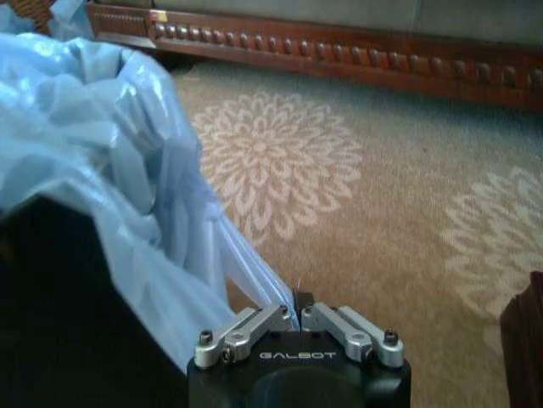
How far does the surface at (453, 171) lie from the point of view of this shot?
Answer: Roughly 541 mm.
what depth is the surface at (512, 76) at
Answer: Roughly 499 mm from the viewpoint.
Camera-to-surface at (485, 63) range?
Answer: 507 mm from the camera.
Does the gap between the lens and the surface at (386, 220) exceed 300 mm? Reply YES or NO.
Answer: YES
